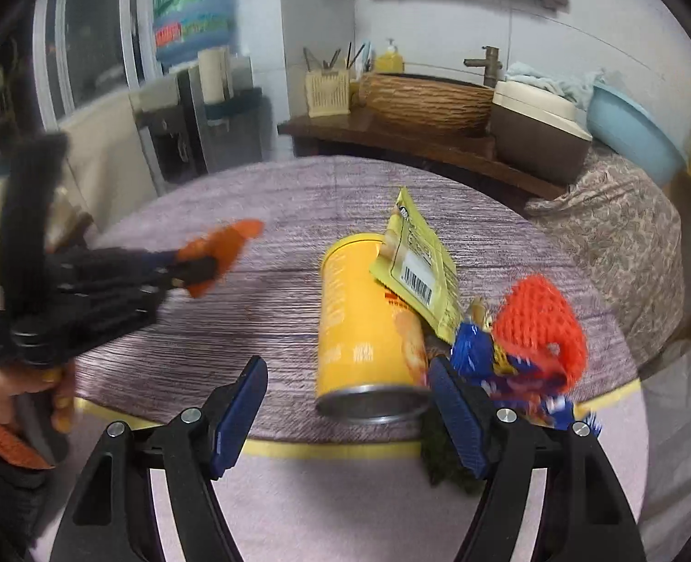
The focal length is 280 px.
1. In this picture, how far from the camera is the spot at <393, 261>?
The camera is 17.1 cm from the spot at <393, 261>.
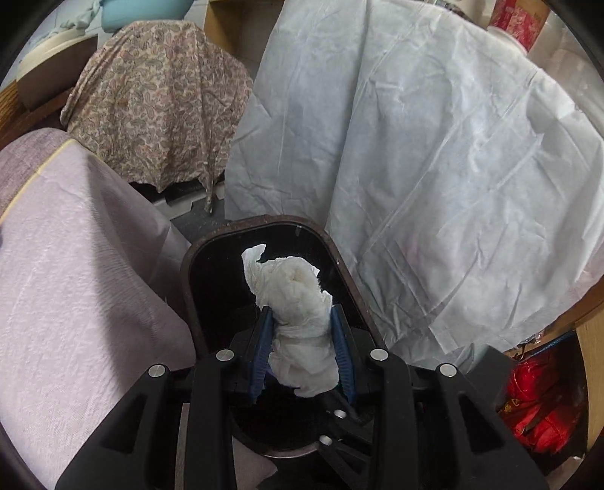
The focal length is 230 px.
2. In this picture, how far from the camera is the spot at <420, 218>?
The camera is 27.3 cm from the spot at <420, 218>.
